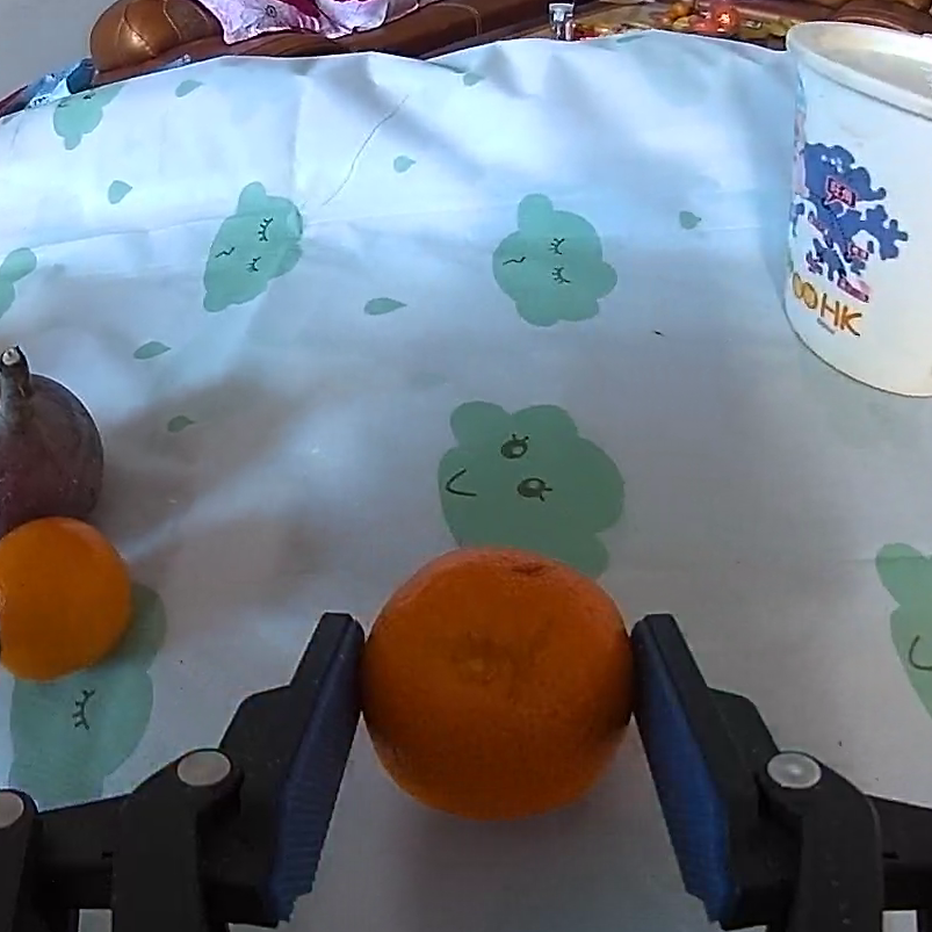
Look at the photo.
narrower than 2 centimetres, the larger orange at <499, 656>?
no
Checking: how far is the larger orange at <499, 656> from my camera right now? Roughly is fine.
around 10 centimetres
